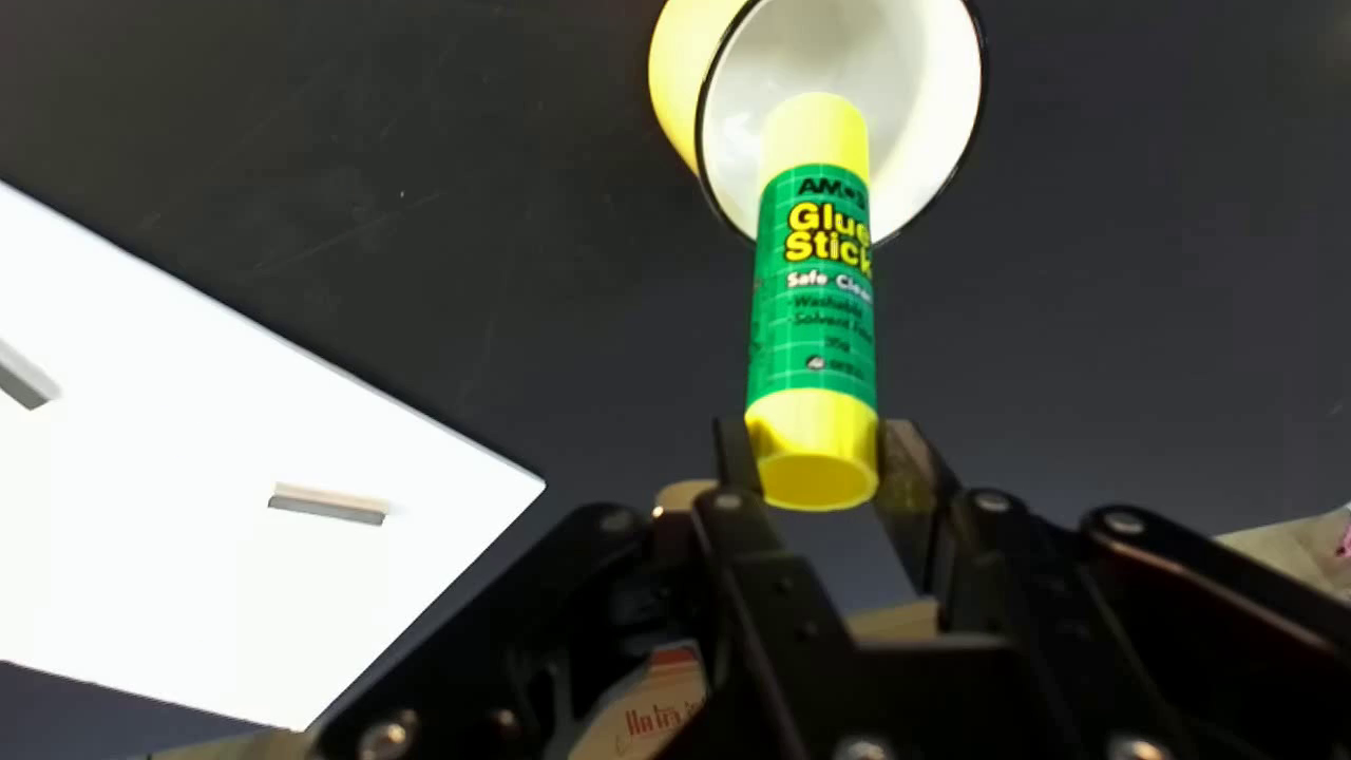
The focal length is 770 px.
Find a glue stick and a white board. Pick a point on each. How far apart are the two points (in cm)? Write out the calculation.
Glue stick: at (814, 355), depth ≈ 16.3 cm
White board: at (213, 603), depth ≈ 36.9 cm
Difference across the image ≈ 27.4 cm
Depth difference = 36.9 - 16.3 = 20.6 cm
Distance = √(difference across the image² + depth difference²) = √(27.4² + 20.6²) = 34.3 cm
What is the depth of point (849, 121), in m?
0.200
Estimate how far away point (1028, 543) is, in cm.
11.3
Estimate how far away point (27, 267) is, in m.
0.271
